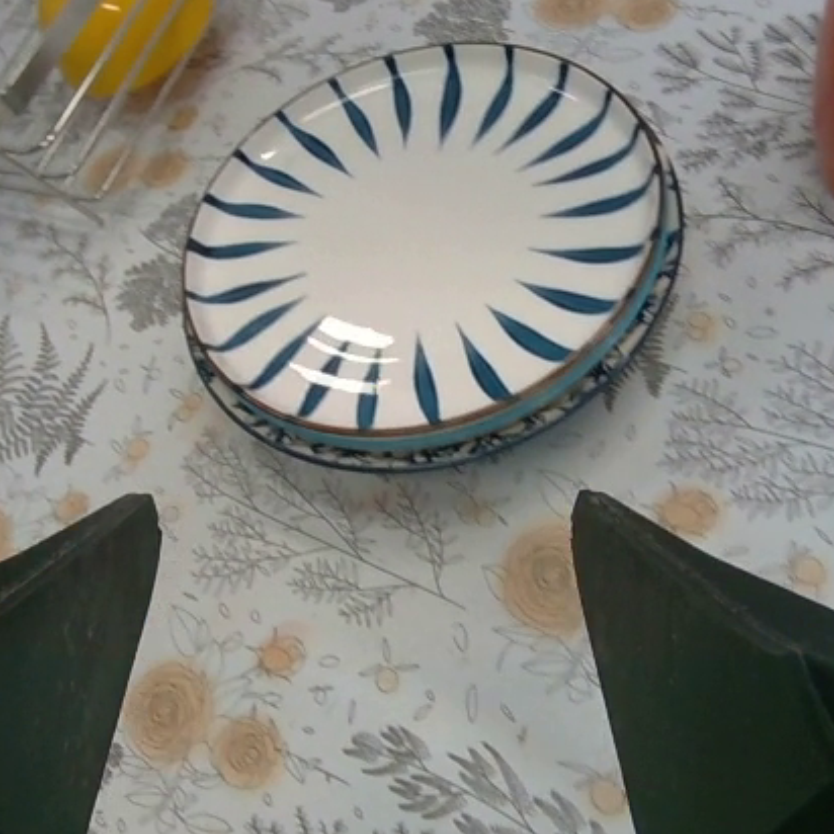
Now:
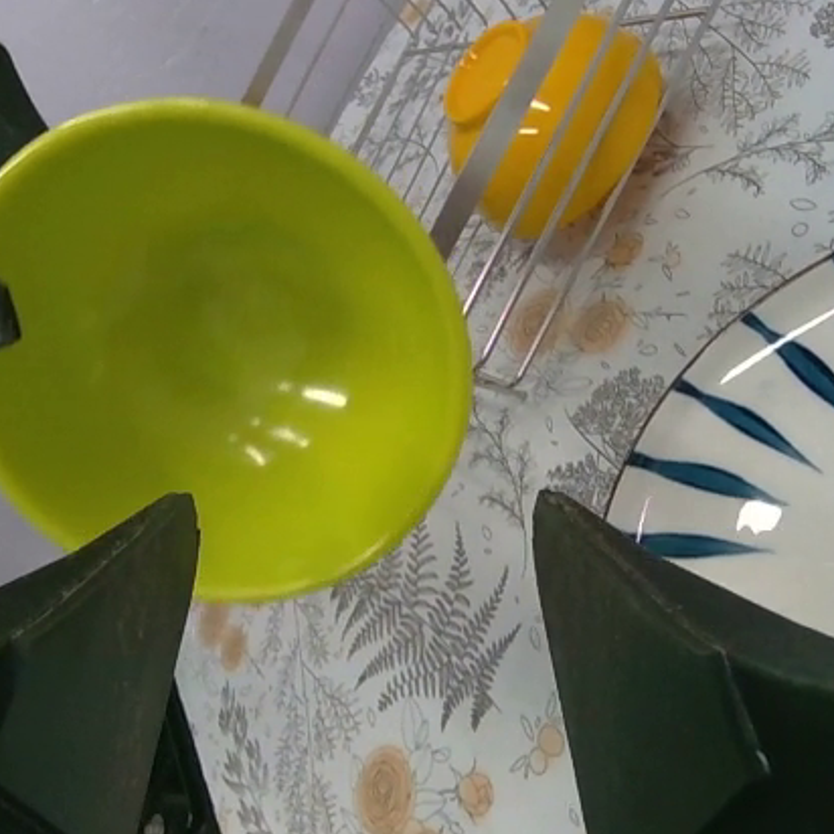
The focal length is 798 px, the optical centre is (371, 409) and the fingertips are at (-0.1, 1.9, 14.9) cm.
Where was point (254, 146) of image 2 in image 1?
out of view
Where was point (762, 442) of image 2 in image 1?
[288, 188]
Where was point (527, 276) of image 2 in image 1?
[100, 133]
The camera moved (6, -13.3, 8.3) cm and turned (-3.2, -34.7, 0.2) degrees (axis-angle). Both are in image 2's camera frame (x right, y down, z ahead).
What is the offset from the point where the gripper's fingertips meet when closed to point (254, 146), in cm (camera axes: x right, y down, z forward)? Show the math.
Same point in image 1: out of view, so can't triangulate
Depth ≈ 15.9 cm
Right of the camera = (x - centre x) · depth / focal length = (254 - 371) · 15.9 / 798 = -2.3 cm
Down from the camera = (y - centre y) · depth / focal length = (146 - 409) · 15.9 / 798 = -5.2 cm
Offset = (right, down, depth) - fingertips = (-2.3, -5.2, 15.9) - (-0.1, 1.9, 14.9) = (-2.2, -7.1, 1.0) cm
Between the fingers? no
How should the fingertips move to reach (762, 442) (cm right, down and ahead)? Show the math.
Same point in image 1: (288, 188)
Lens distortion: small
Without the rotation = (288, 188) rotated by (3.2, 34.7, -0.2) degrees = (812, 104)
Parallax in y = 104 - 442 = -338 px
Pixels from centre = 104 - 409 = -305 px
Depth = (focal length · move down - pixels from centre · move ahead) / parallax = (798 · (-13.3) - (-305) · 8.3) / (-338) = (-10613.4 - (-2531.5)) / (-338) = -8081.9 / (-338) = 23.9 cm
Right of the camera = (x - centre x) · depth / focal length = (762 - 371) · 23.9 / 798 = 11.7 cm
Down from the camera = (y - centre y) · depth / focal length = (442 - 409) · 23.9 / 798 = 1.0 cm
Offset = (right, down, depth) - fingertips = (11.7, 1.0, 23.9) - (-0.1, 1.9, 14.9) = (11.8, -0.9, 9.0) cm
Between the fingers? no
